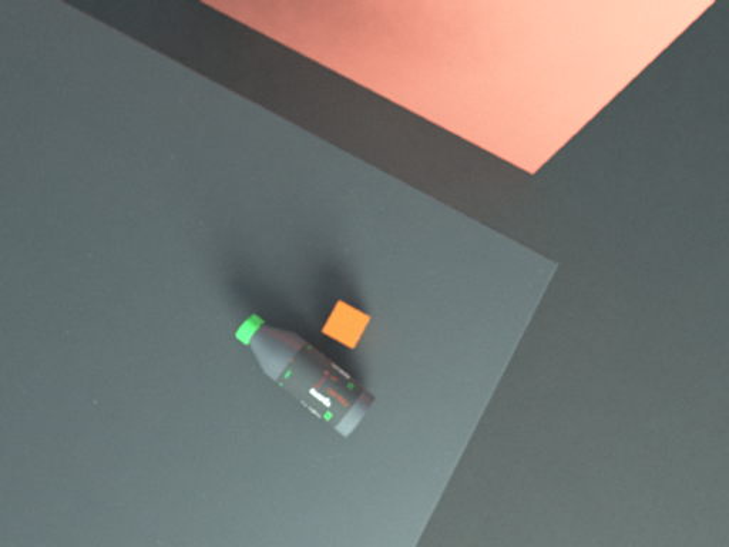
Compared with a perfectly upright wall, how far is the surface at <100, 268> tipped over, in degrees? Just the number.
90
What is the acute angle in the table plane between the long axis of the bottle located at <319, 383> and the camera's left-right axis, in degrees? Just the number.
38
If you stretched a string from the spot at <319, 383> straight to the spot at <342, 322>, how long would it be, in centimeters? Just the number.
6.8
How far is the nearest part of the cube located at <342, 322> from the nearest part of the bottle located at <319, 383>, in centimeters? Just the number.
2.0
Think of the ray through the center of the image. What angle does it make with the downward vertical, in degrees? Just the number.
6
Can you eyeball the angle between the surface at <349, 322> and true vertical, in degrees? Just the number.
90
